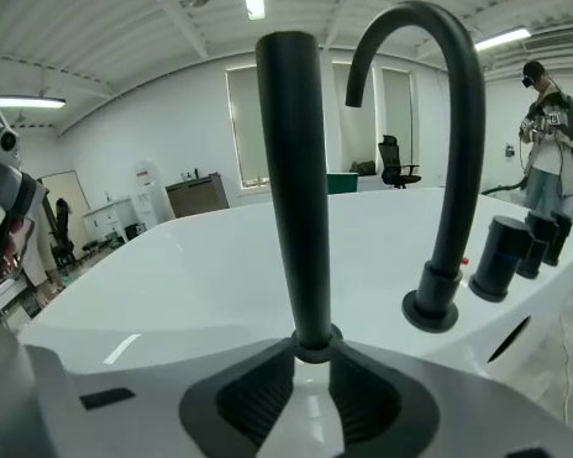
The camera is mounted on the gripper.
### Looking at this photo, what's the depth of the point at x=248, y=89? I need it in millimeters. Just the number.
2893

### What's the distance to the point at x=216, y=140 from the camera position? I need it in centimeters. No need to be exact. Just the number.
311

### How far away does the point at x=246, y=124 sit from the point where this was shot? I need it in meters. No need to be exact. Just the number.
3.09

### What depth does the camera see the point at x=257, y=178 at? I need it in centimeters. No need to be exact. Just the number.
343

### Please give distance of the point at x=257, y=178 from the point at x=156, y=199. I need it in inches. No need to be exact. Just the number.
76

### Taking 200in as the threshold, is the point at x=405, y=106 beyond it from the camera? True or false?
false

